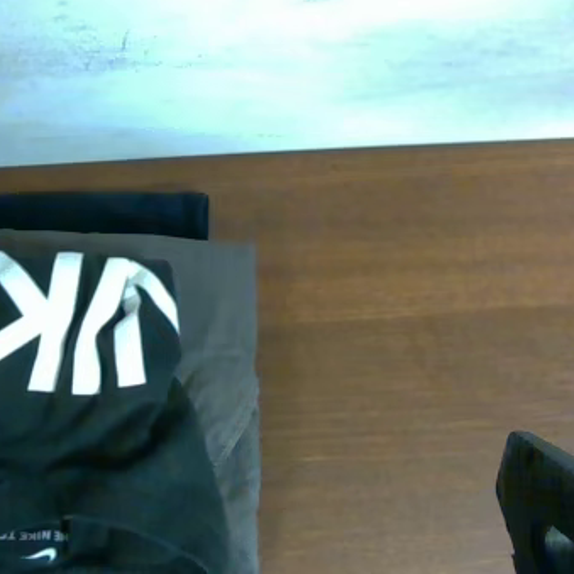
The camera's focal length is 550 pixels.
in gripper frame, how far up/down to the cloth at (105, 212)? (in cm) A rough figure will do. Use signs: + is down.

8

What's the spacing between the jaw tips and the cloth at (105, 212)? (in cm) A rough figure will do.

36

